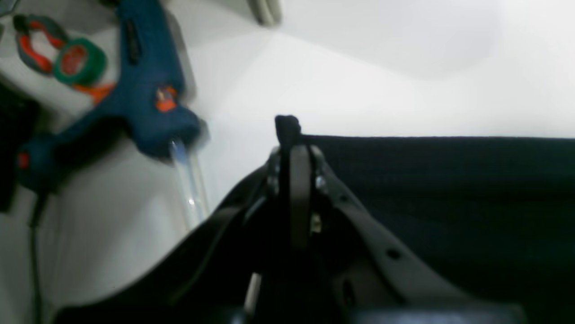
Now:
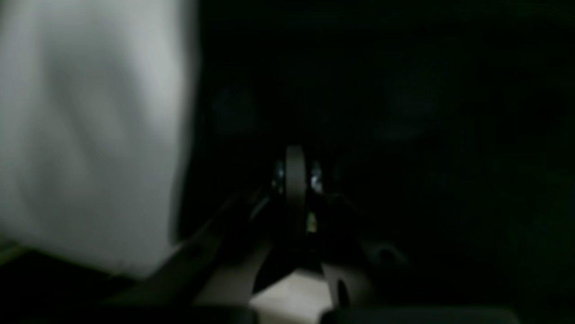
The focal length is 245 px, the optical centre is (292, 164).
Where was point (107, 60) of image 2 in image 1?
out of view
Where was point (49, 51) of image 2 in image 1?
out of view
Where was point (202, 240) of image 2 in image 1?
on the gripper
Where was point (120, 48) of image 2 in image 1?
out of view
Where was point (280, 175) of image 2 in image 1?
on the gripper
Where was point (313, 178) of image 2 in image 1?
on the gripper
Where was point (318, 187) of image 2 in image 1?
on the gripper
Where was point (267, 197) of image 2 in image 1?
on the gripper
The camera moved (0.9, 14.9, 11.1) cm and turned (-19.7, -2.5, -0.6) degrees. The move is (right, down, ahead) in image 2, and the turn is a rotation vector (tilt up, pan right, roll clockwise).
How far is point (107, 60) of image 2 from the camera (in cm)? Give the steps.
In image 1: out of view, so can't triangulate
Depth ≈ 14.1 cm
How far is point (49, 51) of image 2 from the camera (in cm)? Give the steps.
In image 1: out of view, so can't triangulate
Depth ≈ 15.1 cm
